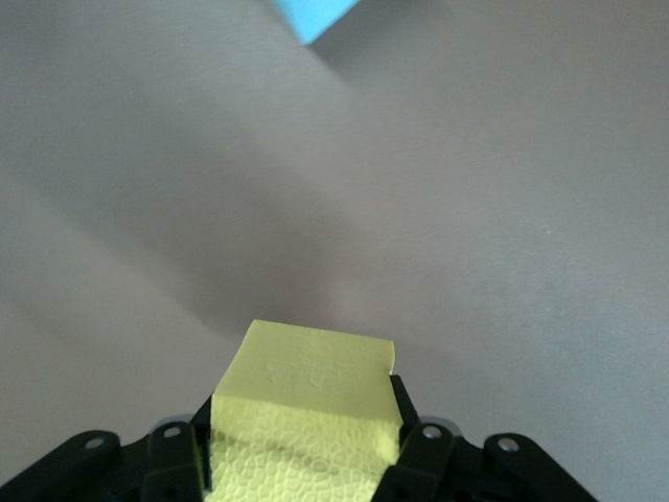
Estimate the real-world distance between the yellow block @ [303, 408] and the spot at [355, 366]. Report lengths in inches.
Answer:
1.2
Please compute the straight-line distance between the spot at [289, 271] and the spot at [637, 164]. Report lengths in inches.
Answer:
7.8
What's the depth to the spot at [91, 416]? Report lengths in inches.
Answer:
10.8
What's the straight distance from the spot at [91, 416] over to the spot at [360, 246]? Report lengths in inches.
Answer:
8.6
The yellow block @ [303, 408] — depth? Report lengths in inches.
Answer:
4.7
